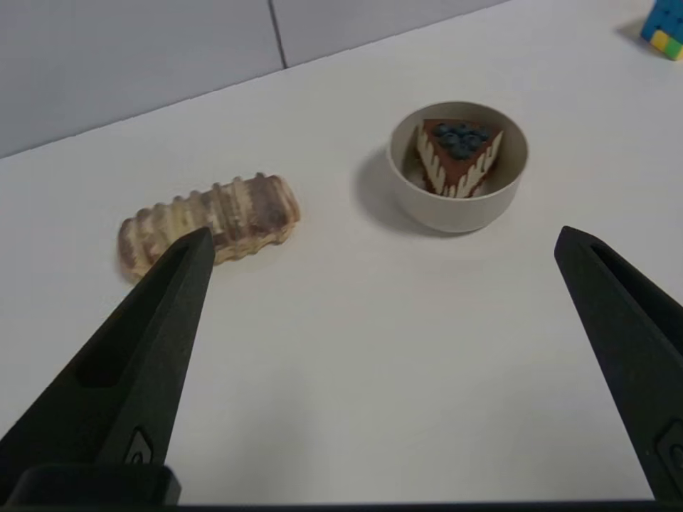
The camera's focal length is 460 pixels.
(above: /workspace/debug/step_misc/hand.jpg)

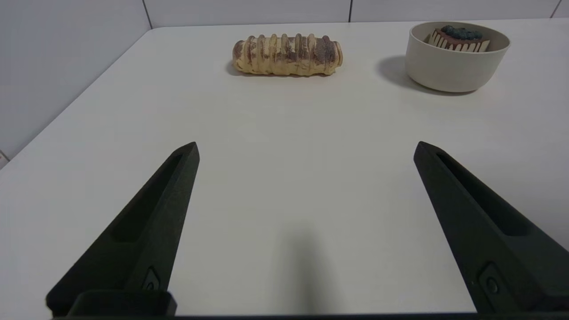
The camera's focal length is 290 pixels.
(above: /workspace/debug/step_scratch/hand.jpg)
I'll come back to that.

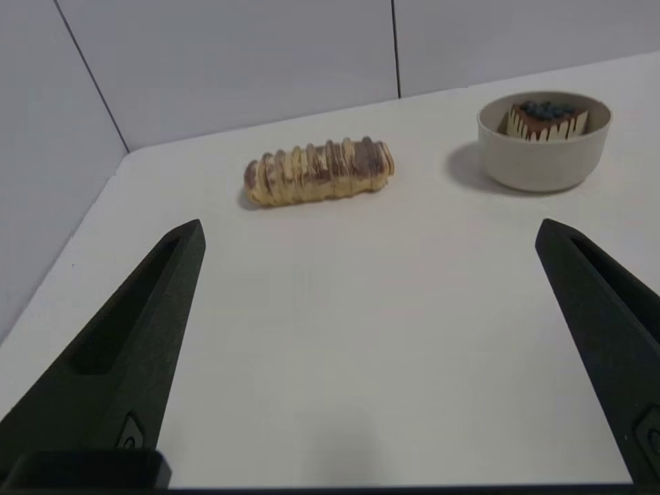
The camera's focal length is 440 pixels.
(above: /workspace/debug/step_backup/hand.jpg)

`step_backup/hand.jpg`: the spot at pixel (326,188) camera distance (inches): 17
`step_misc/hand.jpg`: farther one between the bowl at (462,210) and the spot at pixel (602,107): spot at pixel (602,107)
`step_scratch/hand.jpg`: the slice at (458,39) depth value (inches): 14
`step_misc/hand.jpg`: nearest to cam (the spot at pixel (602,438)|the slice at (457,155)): spot at pixel (602,438)
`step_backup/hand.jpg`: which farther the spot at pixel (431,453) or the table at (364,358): table at (364,358)
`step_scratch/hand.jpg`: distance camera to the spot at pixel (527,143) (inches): 11
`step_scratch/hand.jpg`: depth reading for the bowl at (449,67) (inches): 13
